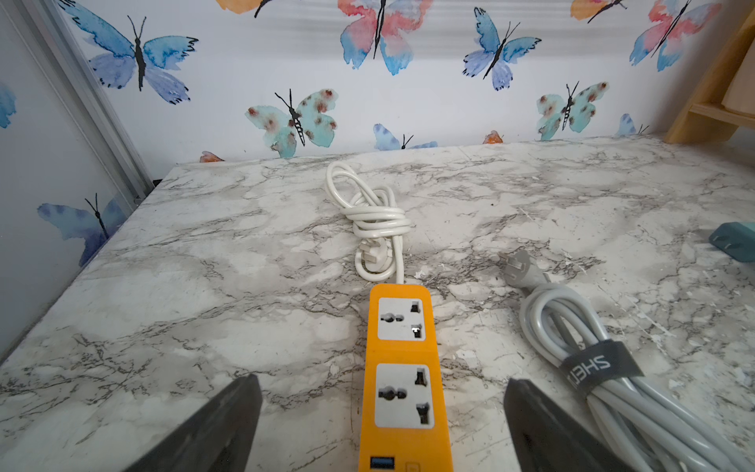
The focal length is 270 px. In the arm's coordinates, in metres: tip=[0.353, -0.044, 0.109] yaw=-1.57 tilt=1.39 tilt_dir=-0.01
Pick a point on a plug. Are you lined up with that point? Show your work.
Plug: at (523, 274)
Spot straight below the gripper: (379, 458)
Gap right in the picture ≈ 0.134 m
Gap up in the picture ≈ 0.135 m
Picture right, in the arm's axes = (cos(yaw), sin(yaw)) = (cos(-1.57), sin(-1.57)) = (0.001, -1.000)
Picture up, in the arm's axes = (-sin(yaw), cos(yaw)) = (1.000, 0.001)
Move = gap right × picture right + gap up × picture up = 0.134 × (0.001, -1.000) + 0.135 × (1.000, 0.001) = (0.135, -0.134) m
Target = tip + move = (0.353, -0.044) + (0.135, -0.134) = (0.488, -0.178) m
Length of the move = √(0.135² + (-0.134)²) = 0.190 m
Lined up (within 0.02 m)? 0.190 ≥ 0.02, so no
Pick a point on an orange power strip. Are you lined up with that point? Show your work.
Orange power strip: at (405, 421)
Spot straight below the gripper: (379, 458)
Gap right in the picture ≈ 0.014 m
Gap up in the picture ≈ 0.016 m
Picture right, in the arm's axes = (cos(yaw), sin(yaw)) = (cos(-1.57), sin(-1.57)) = (0.001, -1.000)
Picture up, in the arm's axes = (-sin(yaw), cos(yaw)) = (1.000, 0.001)
Move = gap right × picture right + gap up × picture up = 0.014 × (0.001, -1.000) + 0.016 × (1.000, 0.001) = (0.016, -0.014) m
Target = tip + move = (0.353, -0.044) + (0.016, -0.014) = (0.369, -0.058) m
Length of the move = √(0.016² + (-0.014)²) = 0.021 m
Lined up (within 0.02 m)? 0.021 ≥ 0.02, so no
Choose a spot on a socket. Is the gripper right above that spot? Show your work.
Socket: at (402, 380)
Spot straight below the gripper: (379, 458)
Gap right in the picture ≈ 0.014 m
Gap up in the picture ≈ 0.037 m
Picture right, in the arm's axes = (cos(yaw), sin(yaw)) = (cos(-1.57), sin(-1.57)) = (0.001, -1.000)
Picture up, in the arm's axes = (-sin(yaw), cos(yaw)) = (1.000, 0.001)
Move = gap right × picture right + gap up × picture up = 0.014 × (0.001, -1.000) + 0.037 × (1.000, 0.001) = (0.037, -0.014) m
Target = tip + move = (0.353, -0.044) + (0.037, -0.014) = (0.390, -0.058) m
Length of the move = √(0.037² + (-0.014)²) = 0.040 m
Lined up (within 0.02 m)? 0.040 ≥ 0.02, so no
